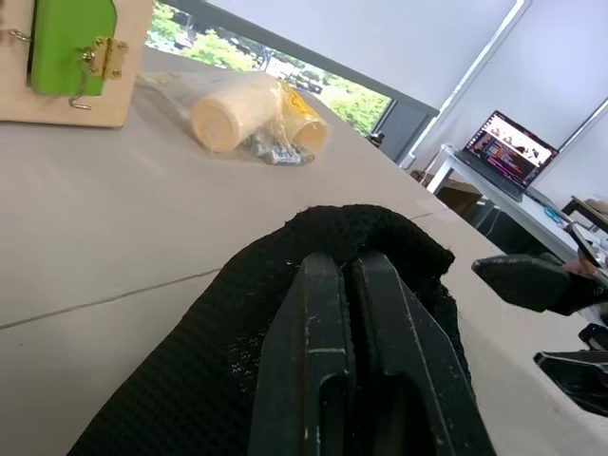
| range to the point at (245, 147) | 0.39 meters |
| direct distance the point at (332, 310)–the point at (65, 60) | 0.25 meters |
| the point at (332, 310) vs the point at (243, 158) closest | the point at (332, 310) |
